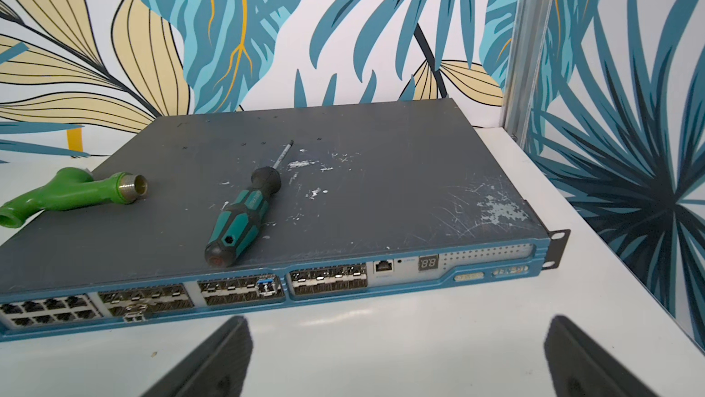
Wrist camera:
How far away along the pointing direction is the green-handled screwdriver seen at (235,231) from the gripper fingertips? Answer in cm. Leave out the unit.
11.1
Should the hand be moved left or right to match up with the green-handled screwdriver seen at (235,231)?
left
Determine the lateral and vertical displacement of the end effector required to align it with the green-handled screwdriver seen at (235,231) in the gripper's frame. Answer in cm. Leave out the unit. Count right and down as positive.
-11.7, 5.6
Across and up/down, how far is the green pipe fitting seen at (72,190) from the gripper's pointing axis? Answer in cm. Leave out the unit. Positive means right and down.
-29.2, 6.0
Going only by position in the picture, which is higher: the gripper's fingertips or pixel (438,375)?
the gripper's fingertips
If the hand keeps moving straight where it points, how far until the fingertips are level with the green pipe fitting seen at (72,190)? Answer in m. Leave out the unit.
0.167
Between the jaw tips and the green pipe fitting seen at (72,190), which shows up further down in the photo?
the jaw tips
